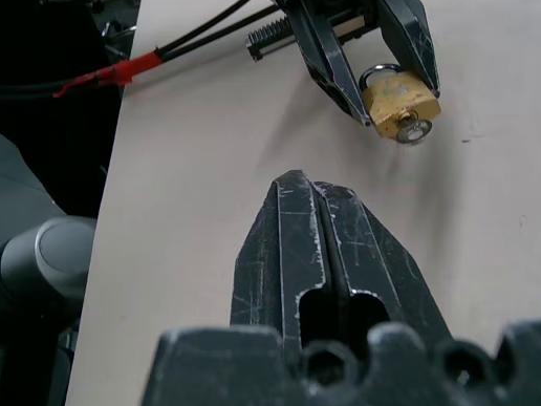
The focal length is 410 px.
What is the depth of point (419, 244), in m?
0.18
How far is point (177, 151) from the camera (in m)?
0.26
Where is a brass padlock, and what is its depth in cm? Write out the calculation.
Pixel: (402, 106)
Opposite edges: (371, 116), (429, 89)
Apparent span = √((429 − 371)² + (116 − 89)²) = 64 px
True span ≈ 2.4 cm
Distance = focal length × true span ÷ apparent span = 410 × 2.4 ÷ 64 = 15.4 cm
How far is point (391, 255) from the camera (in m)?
0.07
